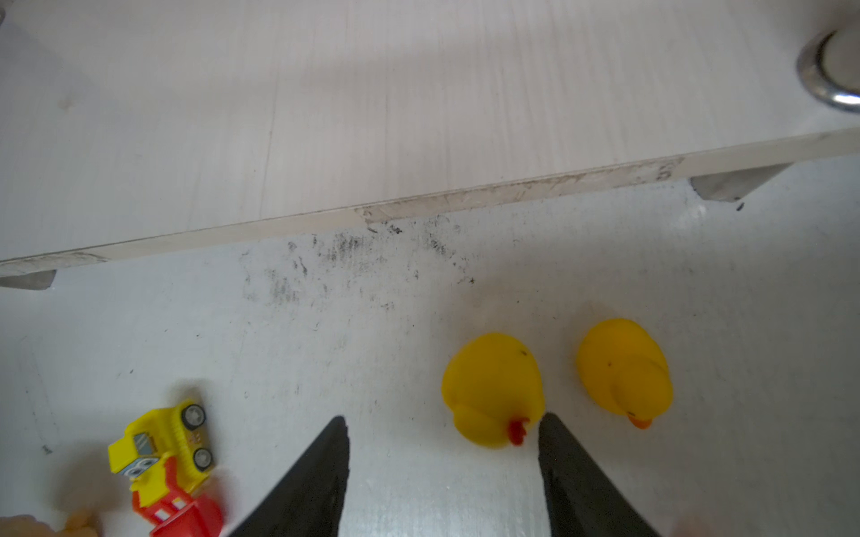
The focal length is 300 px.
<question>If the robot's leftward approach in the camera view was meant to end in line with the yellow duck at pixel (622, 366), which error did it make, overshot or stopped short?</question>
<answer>overshot</answer>
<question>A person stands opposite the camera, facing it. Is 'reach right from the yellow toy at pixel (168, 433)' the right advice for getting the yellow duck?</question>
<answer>no</answer>
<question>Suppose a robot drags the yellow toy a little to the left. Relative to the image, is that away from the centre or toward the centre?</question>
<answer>away from the centre</answer>
